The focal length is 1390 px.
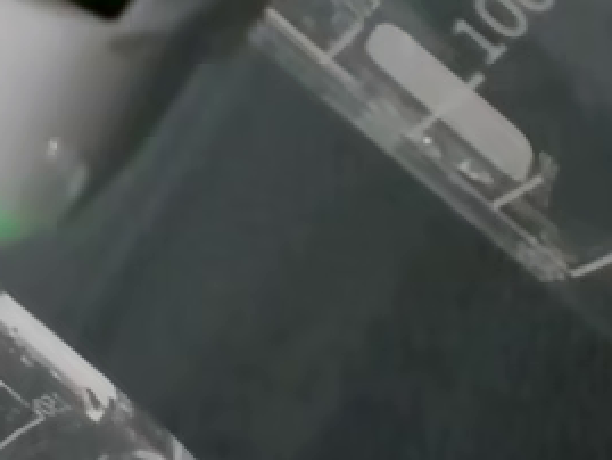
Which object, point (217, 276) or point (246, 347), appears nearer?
point (246, 347)

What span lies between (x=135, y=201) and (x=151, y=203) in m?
0.012

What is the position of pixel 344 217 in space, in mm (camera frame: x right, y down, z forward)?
(7, -2, 240)

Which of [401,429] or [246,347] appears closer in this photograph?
[401,429]

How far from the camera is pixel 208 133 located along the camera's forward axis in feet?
1.136

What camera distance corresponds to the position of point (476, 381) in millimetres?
170

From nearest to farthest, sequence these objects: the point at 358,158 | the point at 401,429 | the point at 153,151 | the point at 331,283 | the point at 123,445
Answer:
the point at 401,429 < the point at 123,445 < the point at 331,283 < the point at 358,158 < the point at 153,151

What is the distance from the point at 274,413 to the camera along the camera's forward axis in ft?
0.671

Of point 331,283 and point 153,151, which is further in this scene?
point 153,151

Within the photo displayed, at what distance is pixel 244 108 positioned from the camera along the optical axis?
1.114 ft

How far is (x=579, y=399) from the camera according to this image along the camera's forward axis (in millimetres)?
152

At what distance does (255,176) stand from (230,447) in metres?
0.098

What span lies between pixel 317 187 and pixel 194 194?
2.37 inches

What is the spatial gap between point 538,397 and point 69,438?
0.227ft

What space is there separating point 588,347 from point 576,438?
0.014 meters

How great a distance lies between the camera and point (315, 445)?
0.617 feet

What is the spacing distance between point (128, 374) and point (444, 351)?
0.314ft

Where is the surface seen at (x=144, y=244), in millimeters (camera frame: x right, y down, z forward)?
(-37, 3, 316)

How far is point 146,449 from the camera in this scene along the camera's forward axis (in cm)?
19.8

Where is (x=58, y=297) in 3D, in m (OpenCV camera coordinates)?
(-0.059, 0.016, 0.336)

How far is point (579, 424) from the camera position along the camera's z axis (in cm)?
14.9

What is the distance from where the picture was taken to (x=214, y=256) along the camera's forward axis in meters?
0.274

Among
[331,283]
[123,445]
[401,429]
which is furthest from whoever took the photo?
[331,283]
